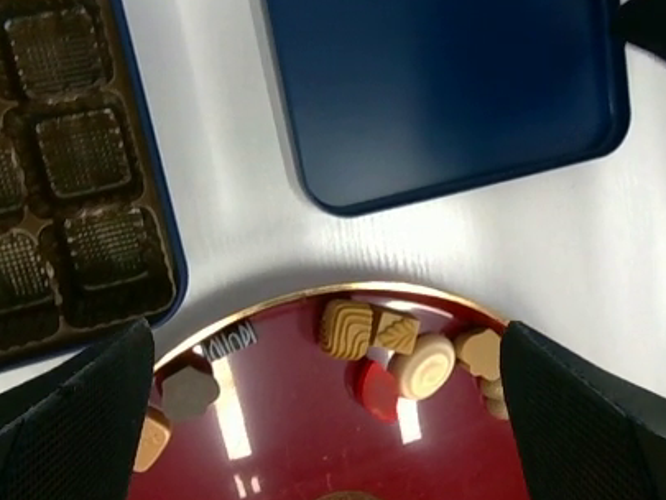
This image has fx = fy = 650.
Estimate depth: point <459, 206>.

The depth is 33.6 cm.

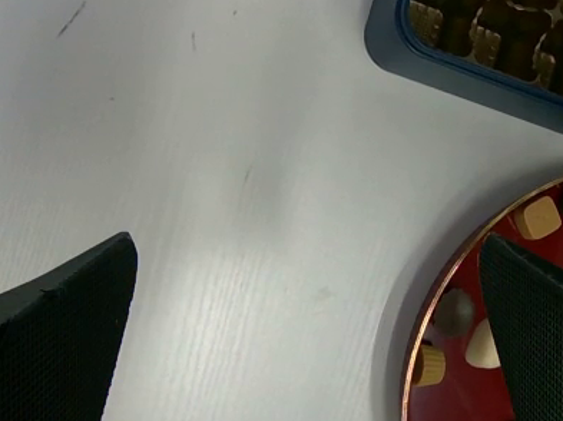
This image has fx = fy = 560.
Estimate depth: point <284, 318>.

The depth is 34.0 cm.

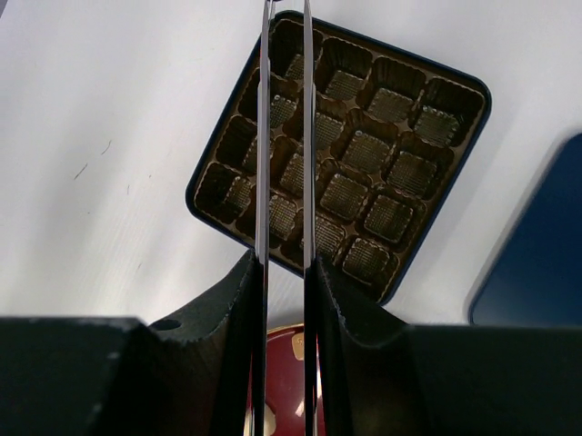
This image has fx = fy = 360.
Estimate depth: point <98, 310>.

The depth is 37.7 cm.

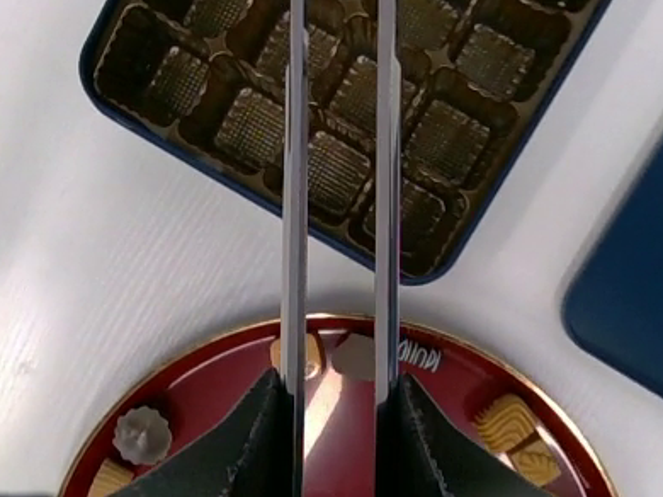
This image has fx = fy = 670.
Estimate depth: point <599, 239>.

The depth is 33.2 cm.

